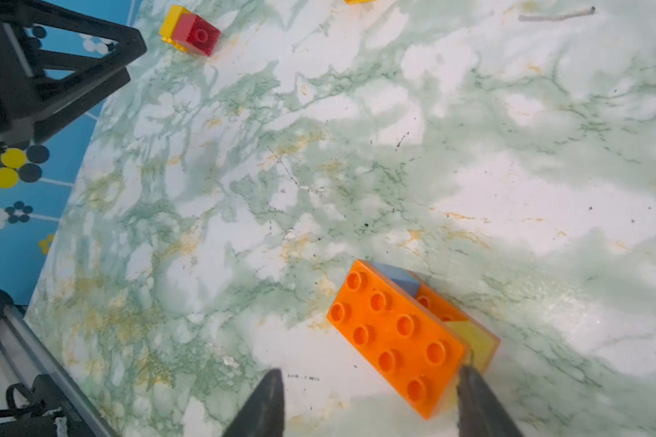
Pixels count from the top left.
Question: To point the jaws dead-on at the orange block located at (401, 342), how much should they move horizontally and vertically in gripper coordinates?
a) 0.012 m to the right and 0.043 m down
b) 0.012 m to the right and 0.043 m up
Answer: a

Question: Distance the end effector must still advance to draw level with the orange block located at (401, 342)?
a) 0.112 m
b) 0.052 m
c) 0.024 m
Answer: b

